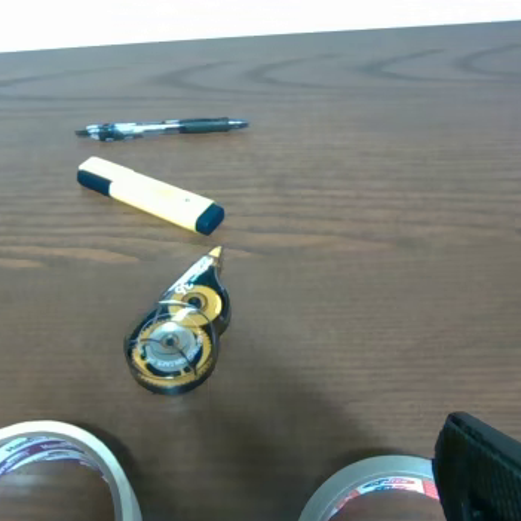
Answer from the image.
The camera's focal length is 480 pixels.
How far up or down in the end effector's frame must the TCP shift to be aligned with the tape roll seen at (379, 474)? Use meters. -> It's 0.095 m down.
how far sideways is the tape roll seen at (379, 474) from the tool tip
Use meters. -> 0.072 m right.
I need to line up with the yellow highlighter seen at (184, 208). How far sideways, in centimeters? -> Just about 1.7 cm left.
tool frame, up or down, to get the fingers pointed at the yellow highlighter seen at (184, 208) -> Shift down.
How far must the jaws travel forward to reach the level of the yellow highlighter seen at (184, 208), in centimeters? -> 23.1 cm forward.
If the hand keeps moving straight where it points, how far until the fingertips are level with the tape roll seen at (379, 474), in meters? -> The tape roll seen at (379, 474): 0.072 m.
